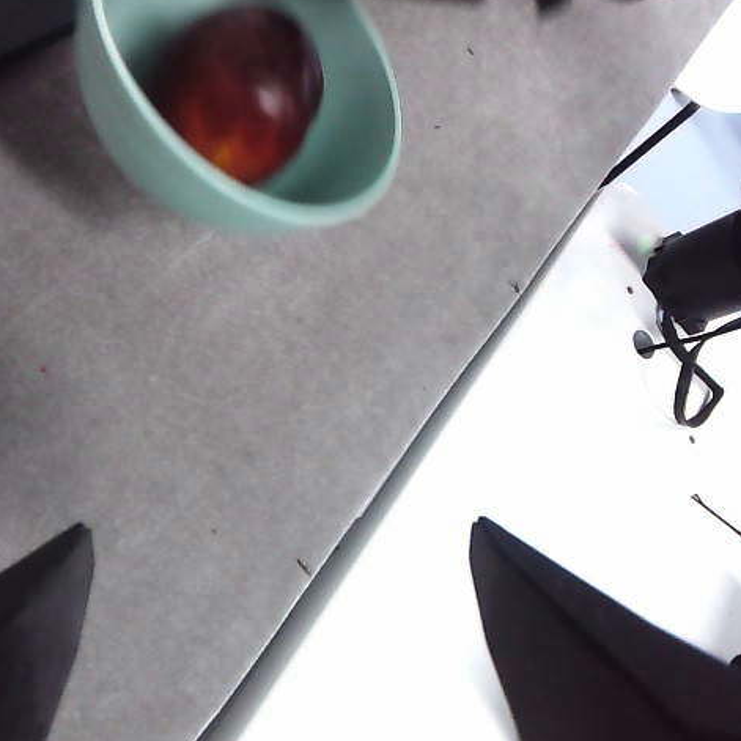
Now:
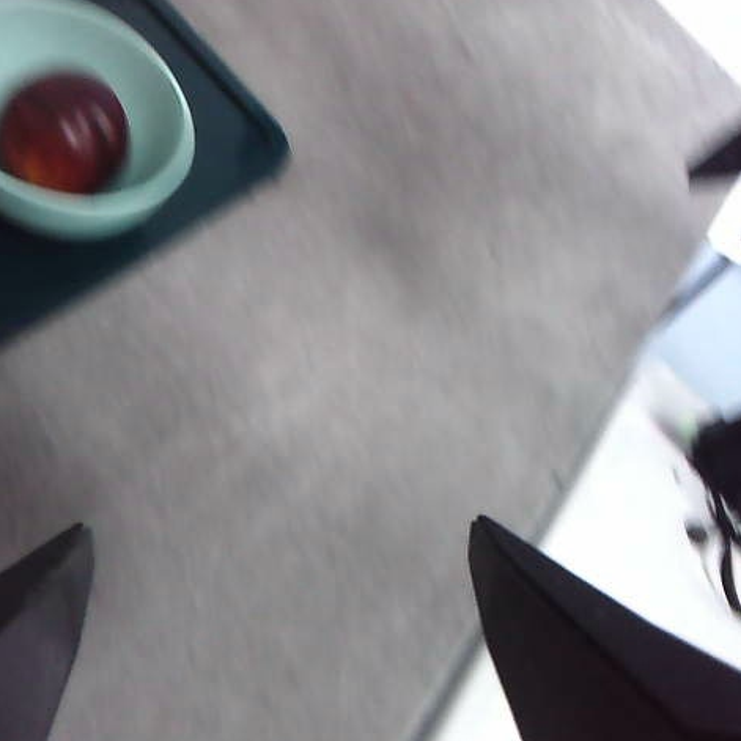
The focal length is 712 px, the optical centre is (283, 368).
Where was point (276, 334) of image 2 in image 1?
hidden
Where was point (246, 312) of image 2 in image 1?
hidden
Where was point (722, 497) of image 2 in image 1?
[671, 314]
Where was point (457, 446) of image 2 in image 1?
[420, 249]
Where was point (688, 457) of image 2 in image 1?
[642, 273]
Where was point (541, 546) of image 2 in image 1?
[496, 351]
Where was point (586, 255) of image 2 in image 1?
[562, 61]
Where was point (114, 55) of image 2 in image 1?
out of view
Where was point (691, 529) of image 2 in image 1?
[639, 343]
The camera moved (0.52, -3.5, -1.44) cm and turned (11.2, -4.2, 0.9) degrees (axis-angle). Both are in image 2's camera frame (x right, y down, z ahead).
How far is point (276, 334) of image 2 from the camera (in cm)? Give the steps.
Match in image 1: hidden, so can't triangulate
Depth ≈ 39.9 cm
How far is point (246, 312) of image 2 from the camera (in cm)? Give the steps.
Match in image 1: hidden, so can't triangulate
Depth ≈ 39.7 cm
